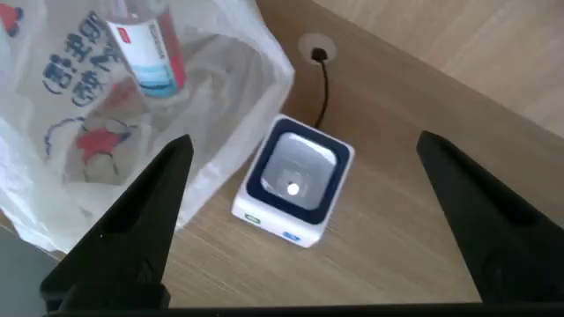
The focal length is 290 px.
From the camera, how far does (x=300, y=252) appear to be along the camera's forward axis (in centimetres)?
29.2

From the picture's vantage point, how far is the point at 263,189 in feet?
0.749

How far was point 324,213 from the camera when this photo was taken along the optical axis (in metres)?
0.226

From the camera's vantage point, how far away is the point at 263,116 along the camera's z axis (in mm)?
265

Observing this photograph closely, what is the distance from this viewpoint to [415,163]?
1.160ft

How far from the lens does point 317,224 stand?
0.222 metres

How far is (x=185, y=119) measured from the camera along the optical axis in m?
0.308

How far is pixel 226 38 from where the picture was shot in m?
0.340

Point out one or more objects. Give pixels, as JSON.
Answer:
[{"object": "white barcode scanner", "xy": [294, 176]}, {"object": "black cable", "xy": [327, 91]}]

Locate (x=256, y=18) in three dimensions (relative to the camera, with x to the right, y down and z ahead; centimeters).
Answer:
(-2.4, -14.1, 29.2)

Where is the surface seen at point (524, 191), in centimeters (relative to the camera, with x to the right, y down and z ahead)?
(31.0, 4.4, 36.1)
